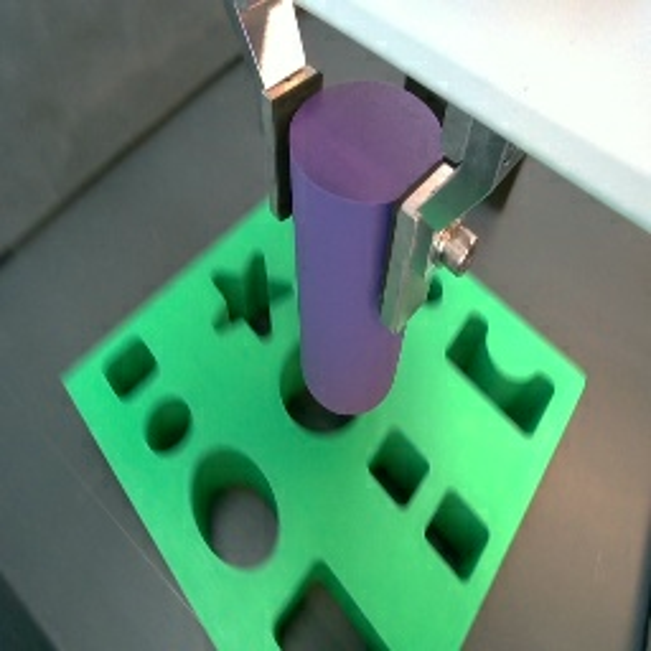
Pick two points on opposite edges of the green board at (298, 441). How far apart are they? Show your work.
True size ≈ 25.3 cm
Edges: (97, 347), (509, 540)
Apparent size = √((509 - 97)² + (540 - 347)²) = 455 px
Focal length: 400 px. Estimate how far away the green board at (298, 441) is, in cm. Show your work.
Depth = focal length × true size / apparent size = 400 × 25.3 / 455 = 22.2 cm
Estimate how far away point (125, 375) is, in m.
0.258
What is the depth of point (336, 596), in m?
0.220
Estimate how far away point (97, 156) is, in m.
0.378
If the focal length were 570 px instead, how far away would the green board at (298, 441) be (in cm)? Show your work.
Depth = focal length × true size / apparent size = 570 × 25.3 / 455 = 31.7 cm
